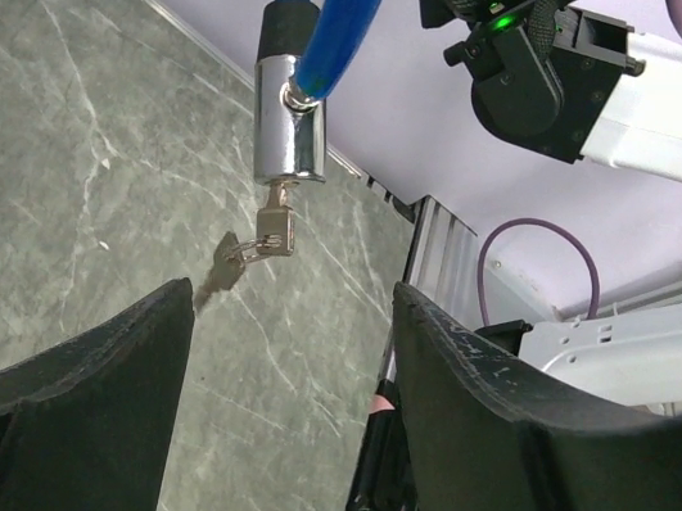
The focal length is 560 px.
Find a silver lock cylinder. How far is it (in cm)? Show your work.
Pixel: (290, 126)
Edge pixels: (289, 54), (289, 181)
Apparent size = 181 - 54 = 127 px
True size ≈ 4.2 cm
Distance = focal length · true size / apparent size = 560 · 4.2 / 127 = 18.5 cm
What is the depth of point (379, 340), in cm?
56.7
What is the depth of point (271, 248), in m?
0.180
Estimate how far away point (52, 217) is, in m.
0.414
